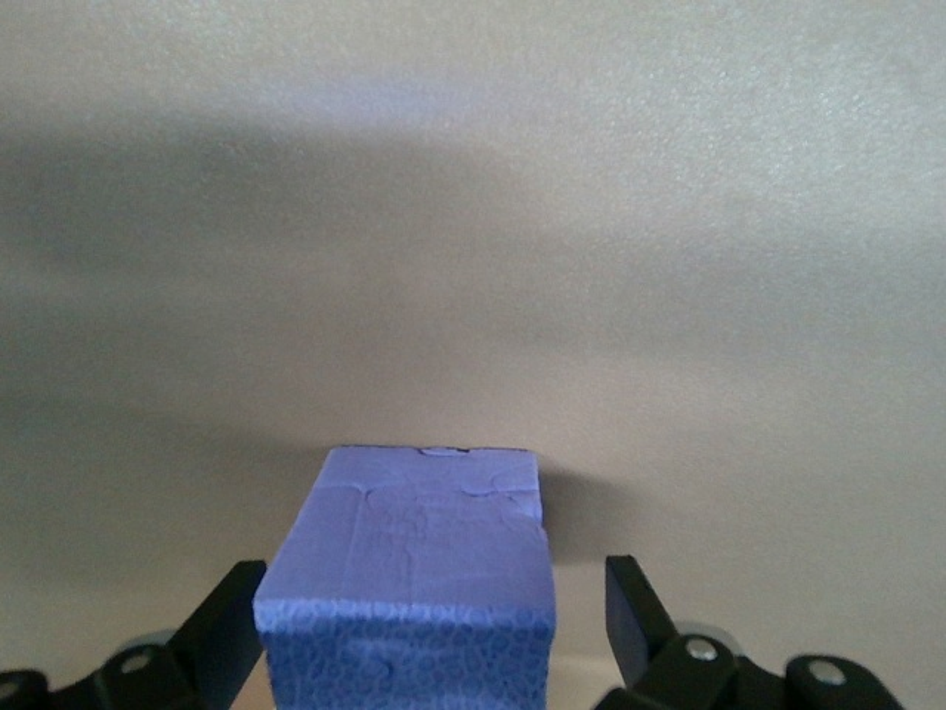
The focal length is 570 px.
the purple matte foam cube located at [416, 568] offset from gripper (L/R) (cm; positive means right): -0.2
